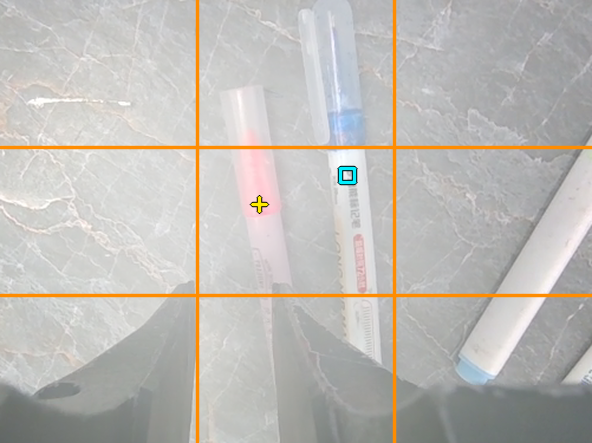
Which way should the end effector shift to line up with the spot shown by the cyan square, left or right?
right

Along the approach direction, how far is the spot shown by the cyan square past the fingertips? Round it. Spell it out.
three centimetres

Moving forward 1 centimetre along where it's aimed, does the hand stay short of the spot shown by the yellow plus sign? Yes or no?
yes

